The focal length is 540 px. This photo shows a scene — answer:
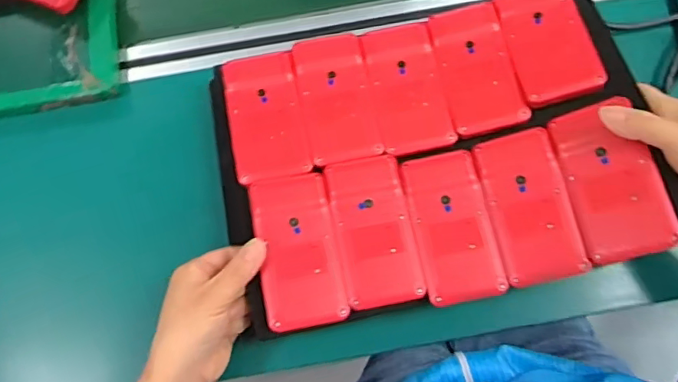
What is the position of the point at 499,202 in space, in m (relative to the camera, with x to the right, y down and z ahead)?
(0.130, 0.009, 0.436)

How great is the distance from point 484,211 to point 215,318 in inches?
8.91

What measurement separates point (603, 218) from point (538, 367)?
0.485ft

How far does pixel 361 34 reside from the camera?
0.49m

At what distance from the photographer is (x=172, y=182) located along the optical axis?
0.58 m

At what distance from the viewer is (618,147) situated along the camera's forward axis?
1.332 feet

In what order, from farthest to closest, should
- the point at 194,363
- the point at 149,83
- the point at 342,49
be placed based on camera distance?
1. the point at 149,83
2. the point at 342,49
3. the point at 194,363

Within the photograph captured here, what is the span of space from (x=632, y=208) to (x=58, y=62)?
21.18 inches

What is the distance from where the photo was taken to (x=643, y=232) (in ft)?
1.29

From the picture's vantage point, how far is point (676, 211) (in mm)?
387

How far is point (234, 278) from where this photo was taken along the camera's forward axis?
40.1 centimetres

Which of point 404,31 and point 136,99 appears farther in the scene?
point 136,99

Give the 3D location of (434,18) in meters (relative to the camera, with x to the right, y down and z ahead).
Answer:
(0.087, -0.156, 0.489)

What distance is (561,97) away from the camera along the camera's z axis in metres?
0.45

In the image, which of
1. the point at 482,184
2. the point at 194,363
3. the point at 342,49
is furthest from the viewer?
the point at 342,49

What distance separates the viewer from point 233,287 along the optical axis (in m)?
0.40

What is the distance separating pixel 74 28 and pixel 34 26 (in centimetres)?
4.4

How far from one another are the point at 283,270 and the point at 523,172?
207 millimetres

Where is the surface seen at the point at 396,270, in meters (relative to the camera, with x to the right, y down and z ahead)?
(0.045, 0.063, 0.427)

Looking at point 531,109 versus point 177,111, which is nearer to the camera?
point 531,109

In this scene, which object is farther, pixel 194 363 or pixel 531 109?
pixel 531 109

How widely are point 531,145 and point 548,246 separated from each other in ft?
0.27

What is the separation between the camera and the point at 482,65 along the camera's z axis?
47.1cm
